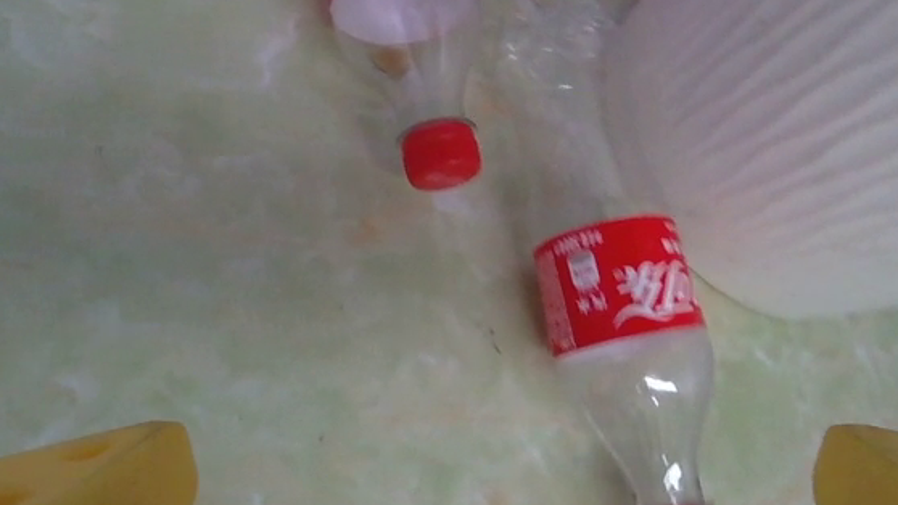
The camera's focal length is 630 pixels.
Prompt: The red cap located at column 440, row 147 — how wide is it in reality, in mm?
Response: 29 millimetres

